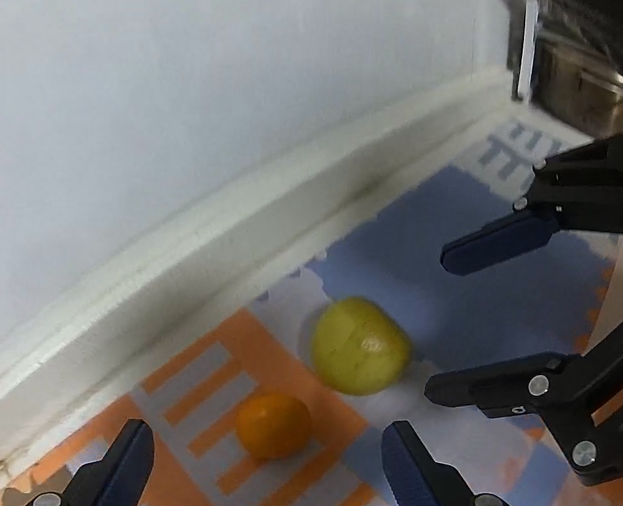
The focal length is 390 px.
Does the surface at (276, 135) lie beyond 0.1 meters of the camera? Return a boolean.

True

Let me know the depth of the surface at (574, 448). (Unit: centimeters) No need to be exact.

That's 8 centimeters.

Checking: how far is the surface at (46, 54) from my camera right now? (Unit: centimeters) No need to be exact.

The depth is 13 centimeters.

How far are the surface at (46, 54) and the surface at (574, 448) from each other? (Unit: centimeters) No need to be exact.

Close to 24 centimeters.

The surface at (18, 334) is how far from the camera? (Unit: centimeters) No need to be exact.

I'd estimate 17 centimeters.

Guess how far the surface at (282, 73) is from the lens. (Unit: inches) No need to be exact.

That's 9 inches.

